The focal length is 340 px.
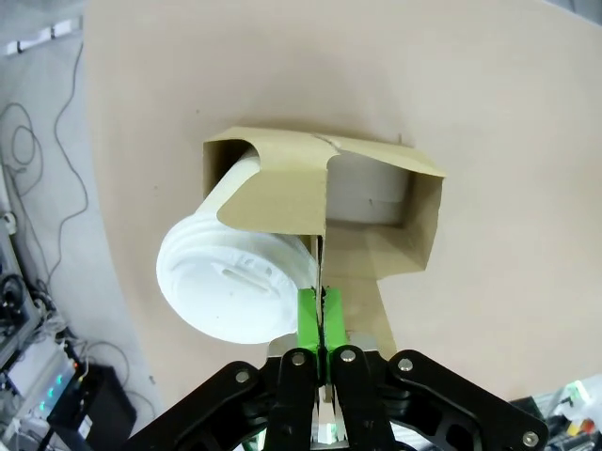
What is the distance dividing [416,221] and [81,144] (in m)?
1.360

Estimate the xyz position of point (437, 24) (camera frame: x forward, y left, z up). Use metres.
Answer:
(0.265, -0.130, 0.196)

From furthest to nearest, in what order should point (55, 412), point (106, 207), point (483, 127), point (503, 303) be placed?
point (55, 412) → point (503, 303) → point (106, 207) → point (483, 127)

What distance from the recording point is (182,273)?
169 mm

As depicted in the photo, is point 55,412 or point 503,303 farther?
point 55,412

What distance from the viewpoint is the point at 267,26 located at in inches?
10.79

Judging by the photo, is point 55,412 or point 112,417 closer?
point 55,412

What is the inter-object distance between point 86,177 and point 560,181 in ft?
4.945

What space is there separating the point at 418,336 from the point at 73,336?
1.907 metres

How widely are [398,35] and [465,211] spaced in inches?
7.66

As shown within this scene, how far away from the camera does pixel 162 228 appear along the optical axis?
356 mm

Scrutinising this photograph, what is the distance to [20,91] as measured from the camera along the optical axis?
3.460 ft

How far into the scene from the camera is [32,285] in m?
1.445

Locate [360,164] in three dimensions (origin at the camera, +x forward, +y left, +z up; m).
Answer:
(0.319, -0.057, 0.063)

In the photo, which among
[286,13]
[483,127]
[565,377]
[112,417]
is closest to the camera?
[286,13]

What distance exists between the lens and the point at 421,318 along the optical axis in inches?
15.46

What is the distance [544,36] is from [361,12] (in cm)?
20.6

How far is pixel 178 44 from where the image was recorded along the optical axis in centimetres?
28.1

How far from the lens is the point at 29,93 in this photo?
3.489 feet

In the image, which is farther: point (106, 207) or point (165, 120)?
point (106, 207)

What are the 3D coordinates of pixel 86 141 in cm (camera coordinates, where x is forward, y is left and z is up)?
(115.5, 86.5, 35.9)

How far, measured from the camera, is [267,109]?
0.305 metres

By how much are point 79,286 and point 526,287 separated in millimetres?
1756
